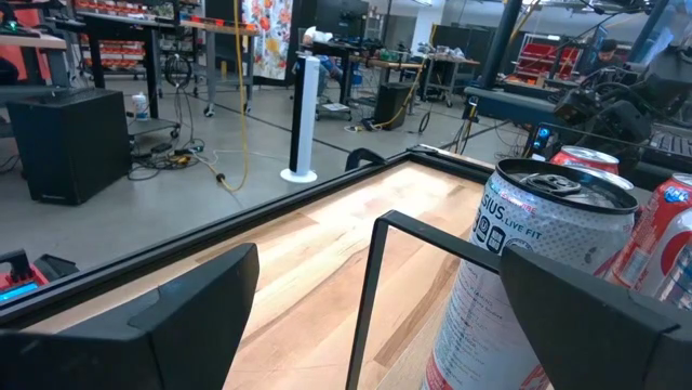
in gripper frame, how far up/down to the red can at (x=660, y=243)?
0.077 metres down
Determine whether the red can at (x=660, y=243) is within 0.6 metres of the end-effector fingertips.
yes
